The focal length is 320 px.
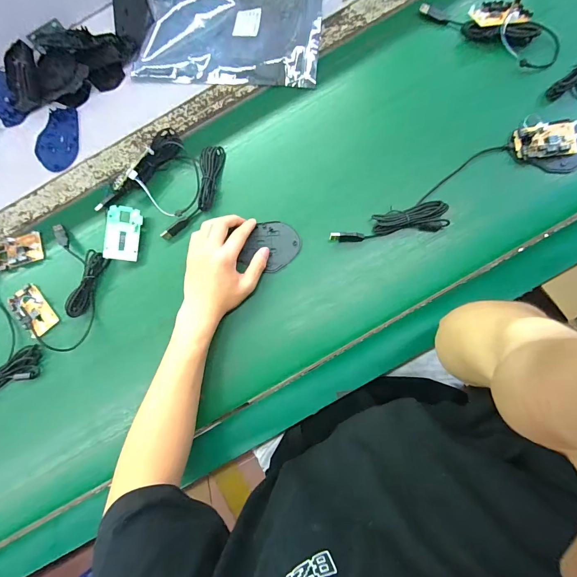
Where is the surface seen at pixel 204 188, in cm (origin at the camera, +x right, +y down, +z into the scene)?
(-12.6, -15.0, 48.5)

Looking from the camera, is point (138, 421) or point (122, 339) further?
point (122, 339)

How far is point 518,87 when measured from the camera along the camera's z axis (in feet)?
1.563

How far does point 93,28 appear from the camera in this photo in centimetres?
58.0

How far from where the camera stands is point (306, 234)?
0.471 meters

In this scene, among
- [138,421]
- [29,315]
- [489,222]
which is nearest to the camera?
[138,421]

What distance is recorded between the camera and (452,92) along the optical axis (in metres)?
0.487

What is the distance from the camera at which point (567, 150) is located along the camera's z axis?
0.446 m

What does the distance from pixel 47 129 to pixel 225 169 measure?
325 millimetres

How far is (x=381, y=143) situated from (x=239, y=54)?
276 millimetres

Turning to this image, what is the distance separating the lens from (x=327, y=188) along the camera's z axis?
1.586 feet

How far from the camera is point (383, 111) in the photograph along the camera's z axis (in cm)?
49.6

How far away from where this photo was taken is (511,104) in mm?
472

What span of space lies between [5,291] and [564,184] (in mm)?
860

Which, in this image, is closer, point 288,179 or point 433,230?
point 433,230

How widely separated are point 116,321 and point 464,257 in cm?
52.4

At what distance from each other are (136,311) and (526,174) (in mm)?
608

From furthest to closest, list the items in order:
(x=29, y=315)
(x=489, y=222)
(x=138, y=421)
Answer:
1. (x=29, y=315)
2. (x=489, y=222)
3. (x=138, y=421)

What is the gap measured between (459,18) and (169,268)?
1.933 feet

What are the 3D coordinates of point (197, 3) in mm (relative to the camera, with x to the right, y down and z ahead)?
(-146, -453, 526)

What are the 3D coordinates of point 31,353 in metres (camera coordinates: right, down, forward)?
(-0.390, 0.100, 0.483)

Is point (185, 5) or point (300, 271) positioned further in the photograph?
point (185, 5)

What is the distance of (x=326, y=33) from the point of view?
0.524m
